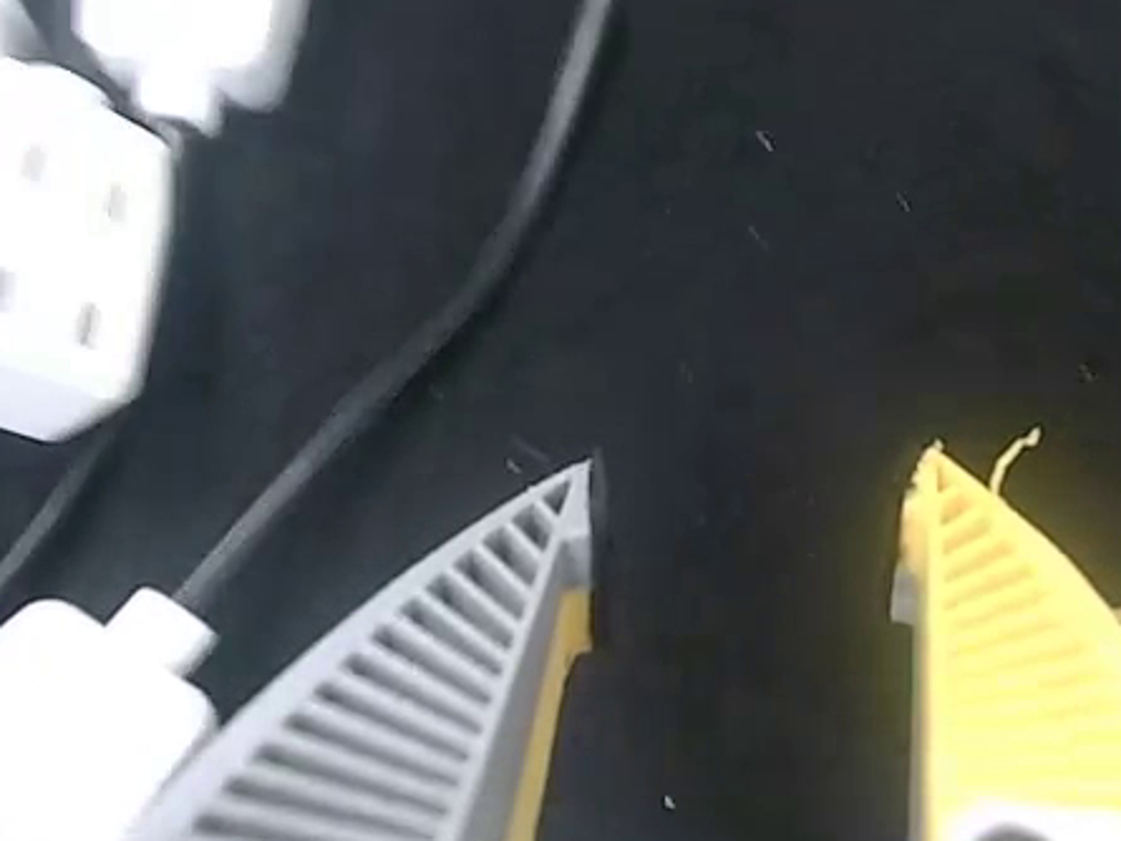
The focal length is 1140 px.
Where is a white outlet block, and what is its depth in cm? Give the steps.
Location: (59, 182)
Edges: (61, 71), (61, 439)
Apparent size = 439 − 71 = 368 px
Actual size ≈ 5.6 cm
Depth = focal length × actual size / apparent size = 1140 × 5.6 / 368 = 17.3 cm
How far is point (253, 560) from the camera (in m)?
0.176
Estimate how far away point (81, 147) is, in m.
0.172
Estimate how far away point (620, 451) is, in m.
0.194
